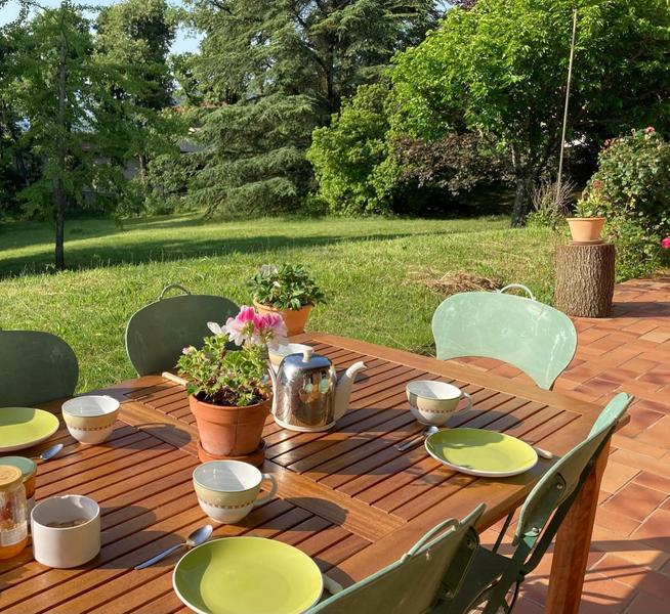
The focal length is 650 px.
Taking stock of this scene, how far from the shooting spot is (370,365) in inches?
84.1

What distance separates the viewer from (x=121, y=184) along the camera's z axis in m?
11.5

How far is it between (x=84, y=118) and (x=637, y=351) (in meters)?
10.2

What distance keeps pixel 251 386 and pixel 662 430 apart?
2870mm

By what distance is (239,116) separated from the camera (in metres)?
19.9

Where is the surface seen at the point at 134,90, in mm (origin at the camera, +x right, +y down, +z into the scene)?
(-3531, -3820, 11375)

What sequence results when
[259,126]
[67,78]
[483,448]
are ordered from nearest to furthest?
[483,448]
[67,78]
[259,126]

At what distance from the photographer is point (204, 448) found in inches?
56.0

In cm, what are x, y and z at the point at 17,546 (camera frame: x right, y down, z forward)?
(-53, 40, 107)

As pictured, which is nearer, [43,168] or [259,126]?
[43,168]

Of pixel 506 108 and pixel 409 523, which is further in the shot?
pixel 506 108

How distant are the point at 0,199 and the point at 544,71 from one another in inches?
515

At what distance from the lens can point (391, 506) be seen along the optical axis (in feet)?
4.16

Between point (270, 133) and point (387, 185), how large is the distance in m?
4.92

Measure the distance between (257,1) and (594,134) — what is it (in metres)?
11.2

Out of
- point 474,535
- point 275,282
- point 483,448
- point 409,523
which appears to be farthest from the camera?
point 275,282

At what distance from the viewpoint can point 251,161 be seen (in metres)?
20.1

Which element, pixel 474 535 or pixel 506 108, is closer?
pixel 474 535

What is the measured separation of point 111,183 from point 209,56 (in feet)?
36.9

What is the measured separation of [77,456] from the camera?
143cm

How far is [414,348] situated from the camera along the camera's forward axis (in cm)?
477

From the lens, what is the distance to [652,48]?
44.7 feet

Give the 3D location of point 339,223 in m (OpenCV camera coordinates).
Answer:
(0.12, -2.13, 16.42)
